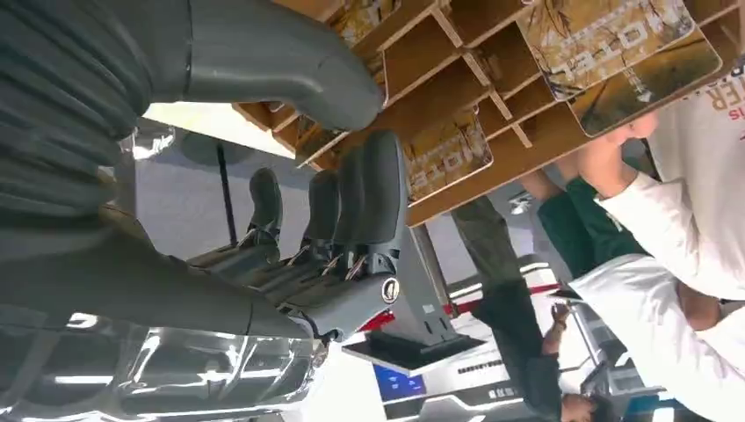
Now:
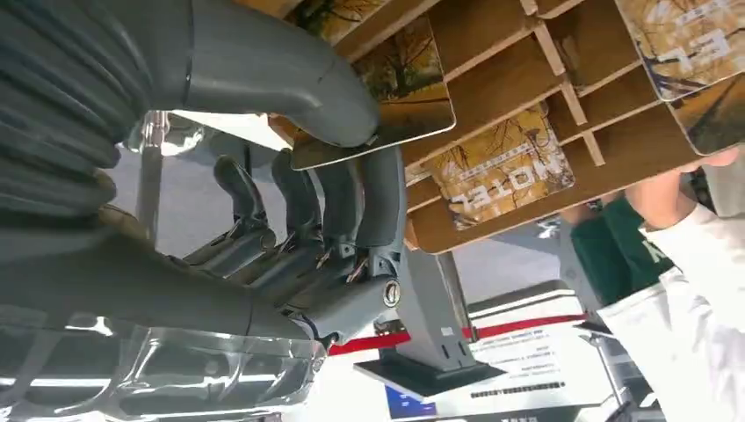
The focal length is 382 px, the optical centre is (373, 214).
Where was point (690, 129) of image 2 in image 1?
[581, 119]
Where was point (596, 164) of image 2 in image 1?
[526, 147]
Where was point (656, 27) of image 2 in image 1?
[548, 49]
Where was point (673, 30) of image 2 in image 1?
[559, 51]
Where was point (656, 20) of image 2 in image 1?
[548, 44]
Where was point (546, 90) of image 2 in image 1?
[478, 97]
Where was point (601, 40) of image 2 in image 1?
[515, 56]
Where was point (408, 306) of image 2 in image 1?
hidden
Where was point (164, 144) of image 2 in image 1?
[135, 148]
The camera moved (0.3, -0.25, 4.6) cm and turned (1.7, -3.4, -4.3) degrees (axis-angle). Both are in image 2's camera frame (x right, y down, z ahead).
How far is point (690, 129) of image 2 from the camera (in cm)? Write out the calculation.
Match in image 1: (581, 119)
Lens distortion: small
Without the rotation = (581, 119) rotated by (-1.7, 3.4, 4.3) degrees = (616, 145)
Shift in x = 616 − 690 = -74 px
Pixels from centre = 616 − 373 = 243 px
Depth = (focal length × move right − pixels from centre × move ahead) ÷ shift = (382 × 0.3 − 243 × 4.6) ÷ (-74) = (114.6 − 1117.8) ÷ (-74) = -1003.2 ÷ (-74) = 13.6 cm
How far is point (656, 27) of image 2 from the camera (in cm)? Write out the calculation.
Match in image 1: (548, 49)
Lens distortion: small
Without the rotation = (548, 49) rotated by (-1.7, 3.4, 4.3) degrees = (586, 72)
Shift in x = 586 − 656 = -70 px
Pixels from centre = 586 − 373 = 213 px
Depth = (focal length × move right − pixels from centre × move ahead) ÷ shift = (382 × 0.3 − 213 × 4.6) ÷ (-70) = (114.6 − 979.8) ÷ (-70) = -865.2 ÷ (-70) = 12.4 cm
